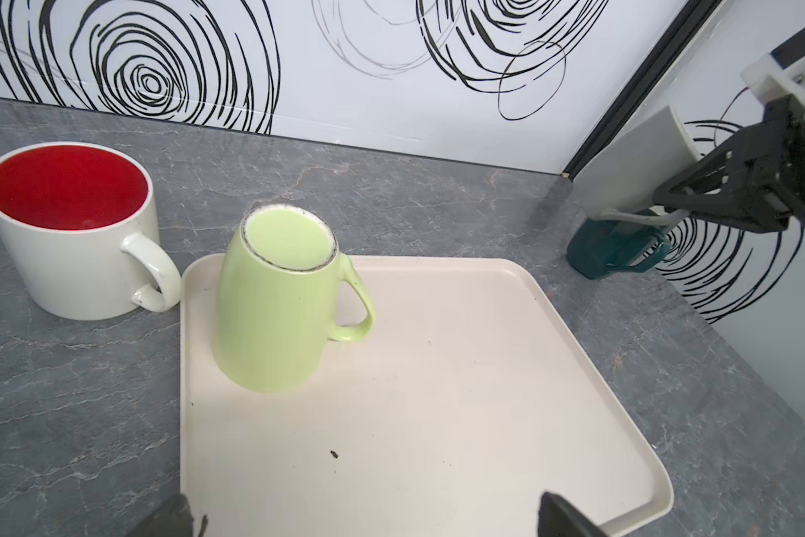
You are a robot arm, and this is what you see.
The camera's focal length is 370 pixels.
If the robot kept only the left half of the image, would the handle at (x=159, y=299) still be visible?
yes
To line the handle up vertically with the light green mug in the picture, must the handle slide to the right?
yes
